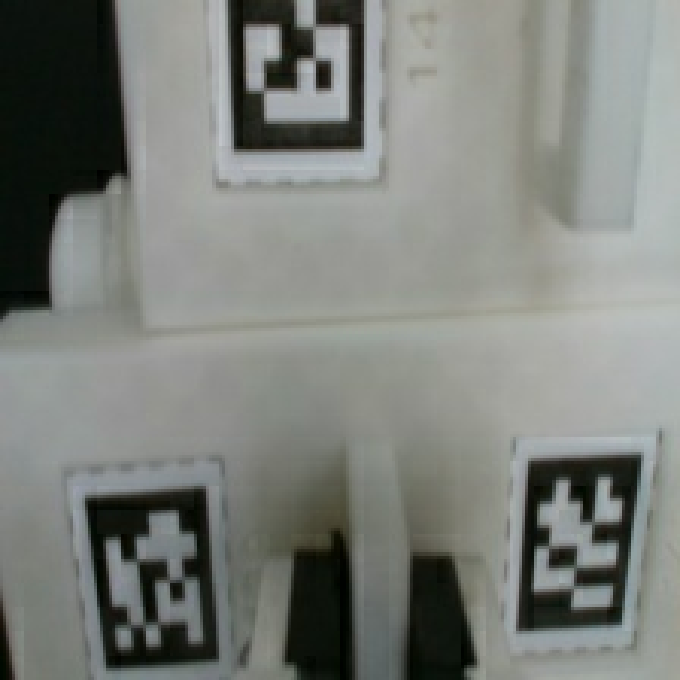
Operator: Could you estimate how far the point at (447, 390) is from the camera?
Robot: approx. 2.8 in
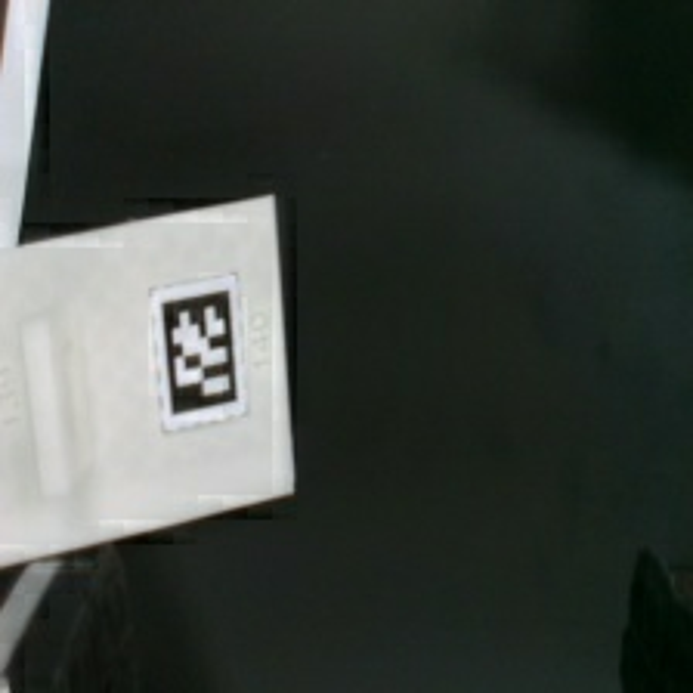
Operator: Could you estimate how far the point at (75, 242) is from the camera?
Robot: approx. 5.7 in
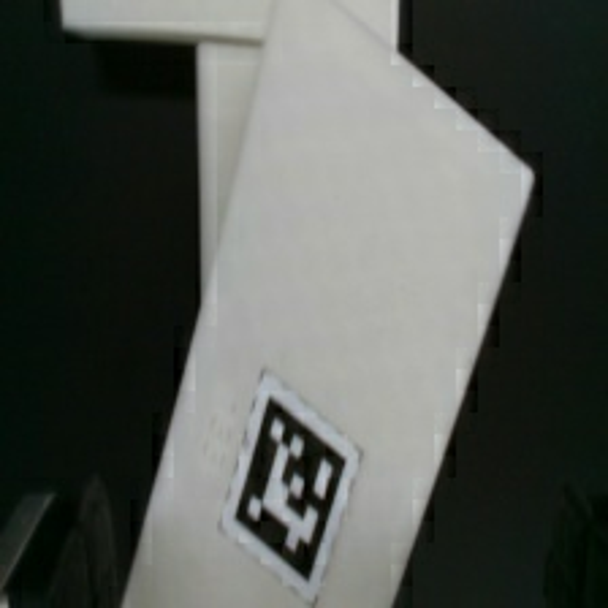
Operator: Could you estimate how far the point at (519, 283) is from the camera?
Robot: approx. 10.7 in
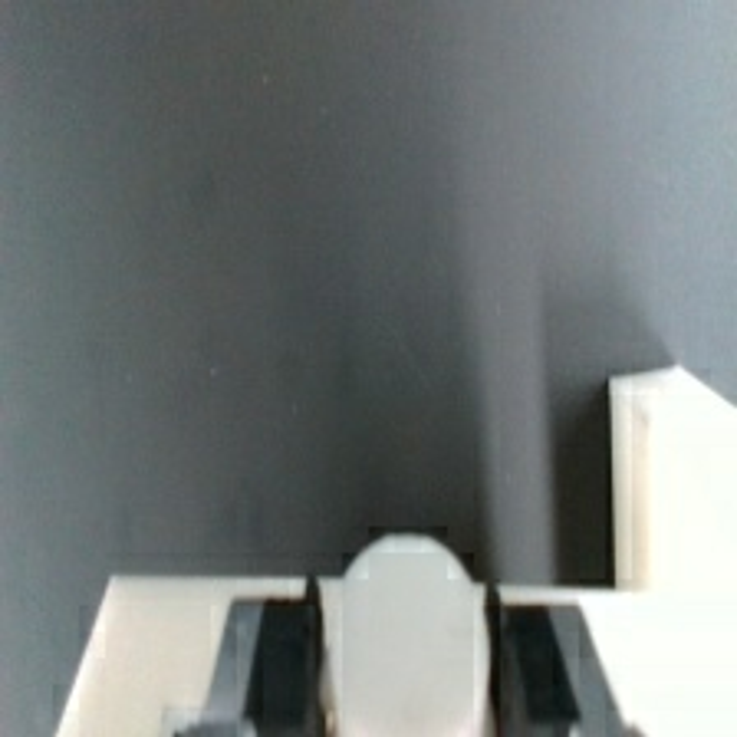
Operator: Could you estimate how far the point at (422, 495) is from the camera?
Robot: approx. 6.6 in
